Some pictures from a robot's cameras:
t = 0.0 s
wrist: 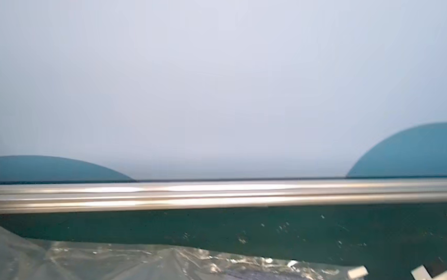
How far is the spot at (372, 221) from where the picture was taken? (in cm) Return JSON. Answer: {"answer_cm": 63.6}
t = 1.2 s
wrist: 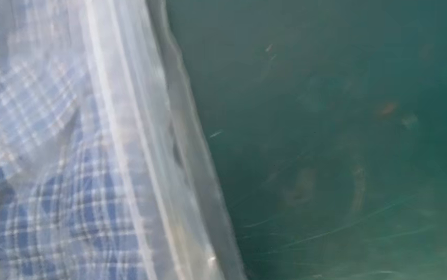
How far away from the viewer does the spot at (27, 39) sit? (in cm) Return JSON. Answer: {"answer_cm": 16.1}
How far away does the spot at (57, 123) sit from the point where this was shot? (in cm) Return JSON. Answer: {"answer_cm": 15.4}
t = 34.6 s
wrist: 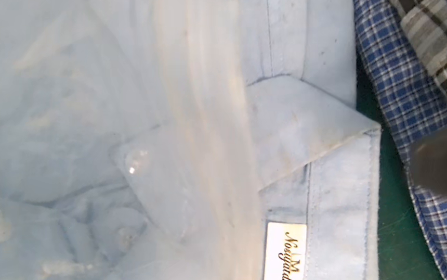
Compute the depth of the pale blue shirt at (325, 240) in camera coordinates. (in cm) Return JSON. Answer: {"answer_cm": 16.5}
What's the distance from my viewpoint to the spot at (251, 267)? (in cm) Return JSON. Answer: {"answer_cm": 15.8}
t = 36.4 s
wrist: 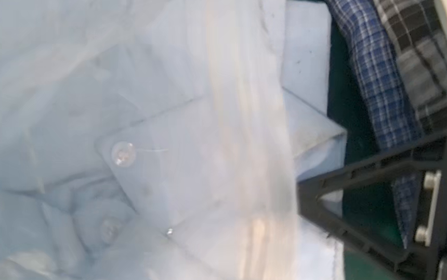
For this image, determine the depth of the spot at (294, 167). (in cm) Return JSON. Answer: {"answer_cm": 19.0}
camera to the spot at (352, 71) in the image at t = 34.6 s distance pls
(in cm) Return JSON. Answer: {"answer_cm": 17.9}
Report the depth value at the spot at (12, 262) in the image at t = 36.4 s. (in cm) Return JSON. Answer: {"answer_cm": 15.7}
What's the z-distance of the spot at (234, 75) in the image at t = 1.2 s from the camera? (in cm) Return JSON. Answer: {"answer_cm": 15.7}
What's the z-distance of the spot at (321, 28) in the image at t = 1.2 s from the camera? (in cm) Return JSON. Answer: {"answer_cm": 15.5}
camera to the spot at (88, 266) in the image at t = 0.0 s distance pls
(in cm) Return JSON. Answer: {"answer_cm": 49.0}
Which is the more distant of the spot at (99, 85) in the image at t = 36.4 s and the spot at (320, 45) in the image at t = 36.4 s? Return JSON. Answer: {"answer": "spot at (320, 45) in the image at t = 36.4 s"}
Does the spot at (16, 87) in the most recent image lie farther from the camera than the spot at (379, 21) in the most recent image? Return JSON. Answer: {"answer": false}
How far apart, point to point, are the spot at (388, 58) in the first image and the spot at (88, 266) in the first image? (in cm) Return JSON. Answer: {"answer_cm": 50.2}
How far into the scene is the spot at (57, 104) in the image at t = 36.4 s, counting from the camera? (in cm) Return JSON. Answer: {"answer_cm": 17.0}
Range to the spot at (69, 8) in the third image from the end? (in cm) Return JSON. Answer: {"answer_cm": 16.2}
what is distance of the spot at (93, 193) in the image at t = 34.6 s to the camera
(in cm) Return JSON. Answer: {"answer_cm": 16.3}
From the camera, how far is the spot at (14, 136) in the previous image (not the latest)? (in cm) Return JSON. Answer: {"answer_cm": 16.5}
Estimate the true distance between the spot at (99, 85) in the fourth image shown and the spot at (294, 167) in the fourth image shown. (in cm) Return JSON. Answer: {"answer_cm": 10.8}
